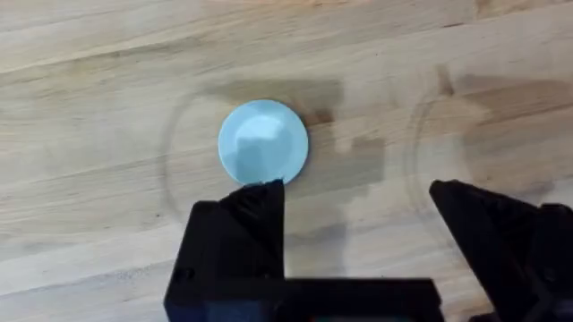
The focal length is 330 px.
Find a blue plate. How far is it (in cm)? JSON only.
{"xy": [263, 137], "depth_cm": 42.0}
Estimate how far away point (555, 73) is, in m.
0.434
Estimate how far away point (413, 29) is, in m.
0.417
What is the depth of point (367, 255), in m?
0.453
